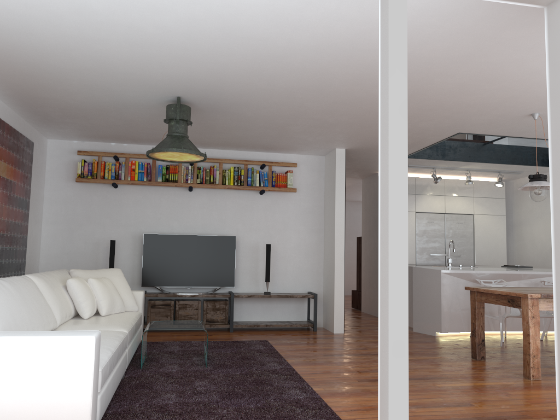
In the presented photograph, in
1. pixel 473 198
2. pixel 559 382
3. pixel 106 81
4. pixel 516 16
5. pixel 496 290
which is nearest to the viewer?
pixel 559 382

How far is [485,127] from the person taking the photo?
17.9 ft

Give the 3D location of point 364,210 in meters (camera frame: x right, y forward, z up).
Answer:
(1.59, 9.15, -0.02)

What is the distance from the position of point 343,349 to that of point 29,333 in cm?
361

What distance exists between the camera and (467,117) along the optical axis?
5.11 m

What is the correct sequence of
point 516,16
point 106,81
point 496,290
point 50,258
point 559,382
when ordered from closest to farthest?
point 559,382 < point 516,16 < point 106,81 < point 496,290 < point 50,258

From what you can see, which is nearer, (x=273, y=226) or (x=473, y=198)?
(x=273, y=226)

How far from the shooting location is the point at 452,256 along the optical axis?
28.0 ft

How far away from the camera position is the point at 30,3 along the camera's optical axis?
2.93 metres

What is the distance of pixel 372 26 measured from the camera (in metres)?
3.13

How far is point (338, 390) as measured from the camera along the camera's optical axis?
3.73 m

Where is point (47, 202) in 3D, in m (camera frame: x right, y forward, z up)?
(-3.08, 6.43, 0.10)

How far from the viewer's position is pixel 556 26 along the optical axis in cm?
229

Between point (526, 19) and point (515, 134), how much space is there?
9.94 feet

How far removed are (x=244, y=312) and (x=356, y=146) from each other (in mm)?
2775

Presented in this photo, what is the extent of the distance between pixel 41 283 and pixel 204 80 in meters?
2.14

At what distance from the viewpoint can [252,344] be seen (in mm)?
5443

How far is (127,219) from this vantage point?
661 centimetres

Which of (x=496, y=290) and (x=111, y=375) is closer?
(x=111, y=375)

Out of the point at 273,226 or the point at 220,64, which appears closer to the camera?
the point at 220,64

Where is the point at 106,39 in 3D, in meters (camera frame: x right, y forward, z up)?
(-1.21, 3.40, 1.20)

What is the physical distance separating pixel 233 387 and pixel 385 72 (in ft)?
8.58

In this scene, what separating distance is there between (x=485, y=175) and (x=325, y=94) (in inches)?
207
